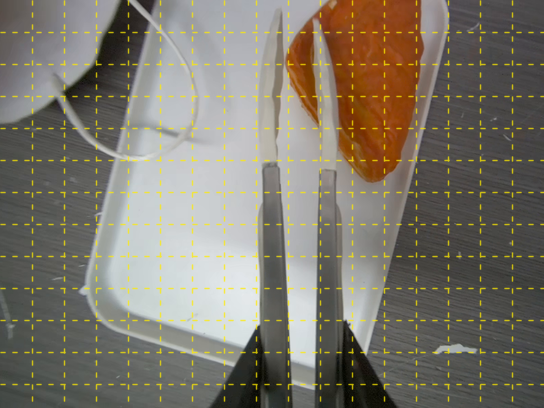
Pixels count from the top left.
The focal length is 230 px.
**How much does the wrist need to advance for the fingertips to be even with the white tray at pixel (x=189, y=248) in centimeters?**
Approx. 9.0 cm.

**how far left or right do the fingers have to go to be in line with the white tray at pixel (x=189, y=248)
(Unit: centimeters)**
Left: 9.0 cm.

